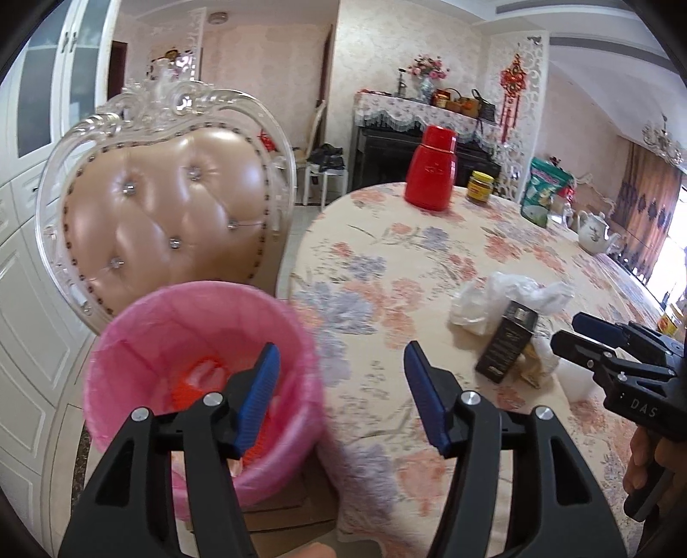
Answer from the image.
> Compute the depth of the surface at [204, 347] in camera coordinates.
~32.5 cm.
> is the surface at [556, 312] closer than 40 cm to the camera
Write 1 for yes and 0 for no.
1
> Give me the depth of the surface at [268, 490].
~15.4 cm.
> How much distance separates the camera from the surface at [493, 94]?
~202.8 cm.
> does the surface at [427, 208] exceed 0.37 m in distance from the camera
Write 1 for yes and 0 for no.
1
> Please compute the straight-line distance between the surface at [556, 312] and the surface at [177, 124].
~63.1 cm.
